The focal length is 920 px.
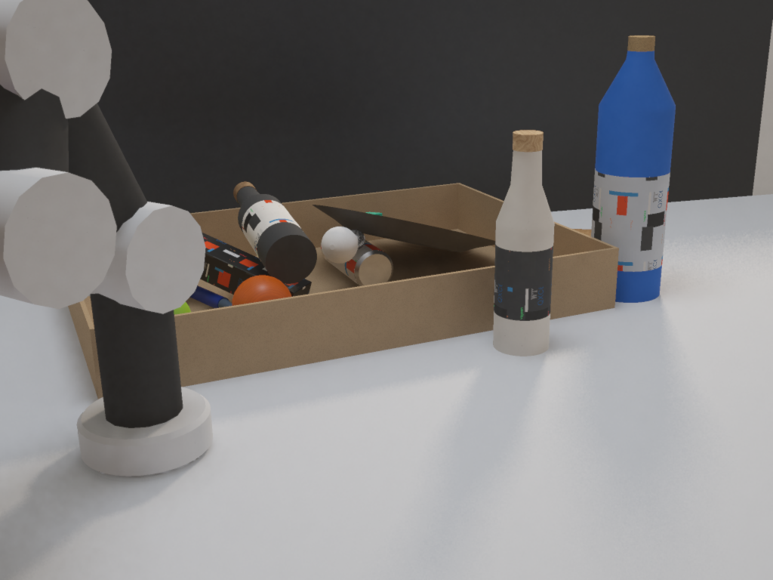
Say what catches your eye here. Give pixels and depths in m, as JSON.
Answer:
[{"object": "bottle", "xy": [274, 235], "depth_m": 1.031}]

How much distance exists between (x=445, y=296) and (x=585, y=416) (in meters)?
0.230

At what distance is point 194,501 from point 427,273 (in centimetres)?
59.3

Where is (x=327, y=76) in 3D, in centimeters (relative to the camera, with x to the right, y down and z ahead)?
(-10.2, -36.6, 158.3)

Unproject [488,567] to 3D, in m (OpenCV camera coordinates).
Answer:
(0.070, 0.189, 0.629)

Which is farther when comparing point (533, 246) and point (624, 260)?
point (624, 260)

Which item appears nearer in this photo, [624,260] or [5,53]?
[5,53]

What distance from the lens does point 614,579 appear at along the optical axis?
0.614m

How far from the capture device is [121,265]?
68.4 cm

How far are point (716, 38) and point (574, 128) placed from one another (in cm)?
32.2

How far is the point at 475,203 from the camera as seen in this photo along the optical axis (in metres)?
1.381

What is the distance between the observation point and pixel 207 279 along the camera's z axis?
110.5 cm

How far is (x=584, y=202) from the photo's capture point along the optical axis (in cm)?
177.8

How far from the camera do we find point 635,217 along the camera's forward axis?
1088mm

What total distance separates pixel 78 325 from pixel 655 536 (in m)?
0.651

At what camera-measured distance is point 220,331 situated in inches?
35.90

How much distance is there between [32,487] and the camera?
2.418ft
